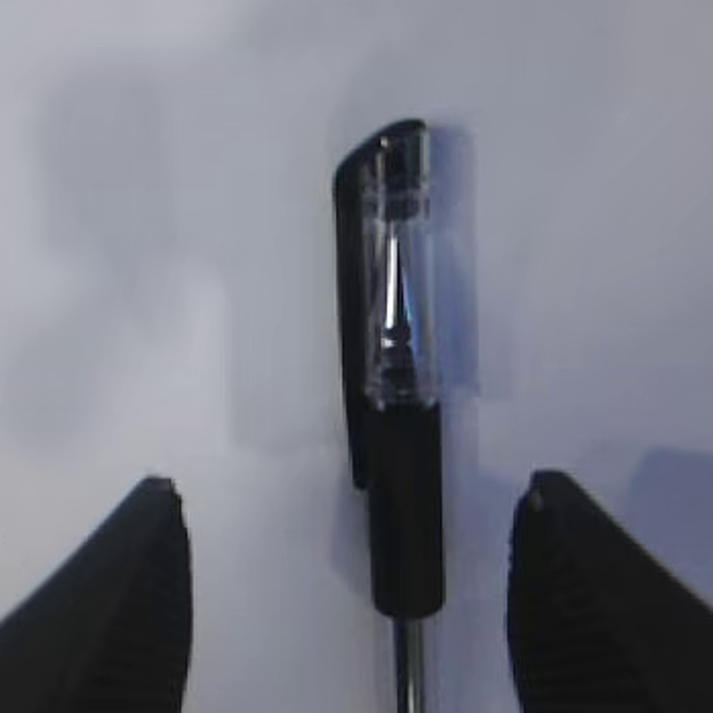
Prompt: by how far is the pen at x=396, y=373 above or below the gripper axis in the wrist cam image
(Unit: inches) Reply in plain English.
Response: It's 0.4in up.

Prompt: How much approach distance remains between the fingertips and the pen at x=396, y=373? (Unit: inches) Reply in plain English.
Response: 0.6in more.

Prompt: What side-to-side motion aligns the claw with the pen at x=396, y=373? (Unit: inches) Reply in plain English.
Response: Something like 0.3in to the right.

